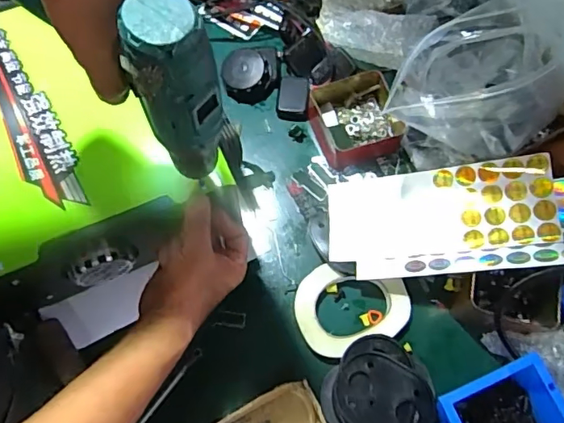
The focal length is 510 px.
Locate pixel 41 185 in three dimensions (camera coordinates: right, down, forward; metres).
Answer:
(-0.230, -0.025, 0.497)

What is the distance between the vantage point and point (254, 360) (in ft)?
1.88

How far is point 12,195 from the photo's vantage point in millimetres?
493

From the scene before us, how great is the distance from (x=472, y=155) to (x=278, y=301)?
287 mm

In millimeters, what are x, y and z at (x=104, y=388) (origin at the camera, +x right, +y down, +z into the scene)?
(-139, 139, 404)

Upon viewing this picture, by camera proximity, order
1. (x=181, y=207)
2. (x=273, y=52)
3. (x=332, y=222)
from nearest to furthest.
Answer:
(x=181, y=207) → (x=332, y=222) → (x=273, y=52)

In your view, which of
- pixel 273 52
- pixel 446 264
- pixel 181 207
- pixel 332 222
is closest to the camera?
pixel 181 207

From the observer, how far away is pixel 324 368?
0.56 metres

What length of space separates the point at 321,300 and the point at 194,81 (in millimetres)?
361

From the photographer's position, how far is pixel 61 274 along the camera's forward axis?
52.2 centimetres

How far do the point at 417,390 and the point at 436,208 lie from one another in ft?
0.65

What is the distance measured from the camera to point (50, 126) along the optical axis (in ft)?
1.70

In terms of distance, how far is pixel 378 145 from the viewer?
0.62 m

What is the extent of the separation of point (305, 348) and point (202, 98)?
351mm

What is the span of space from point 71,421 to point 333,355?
0.921 feet

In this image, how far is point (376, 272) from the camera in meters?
0.57

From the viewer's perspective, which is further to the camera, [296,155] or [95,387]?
[296,155]

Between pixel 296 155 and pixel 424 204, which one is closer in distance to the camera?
pixel 424 204

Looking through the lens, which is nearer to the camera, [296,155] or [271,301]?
[271,301]

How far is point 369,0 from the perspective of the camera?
69.4 centimetres

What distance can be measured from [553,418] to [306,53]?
20.34 inches

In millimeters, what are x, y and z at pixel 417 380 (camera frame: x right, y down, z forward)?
(143, 179, 535)

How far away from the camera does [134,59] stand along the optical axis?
0.28 m
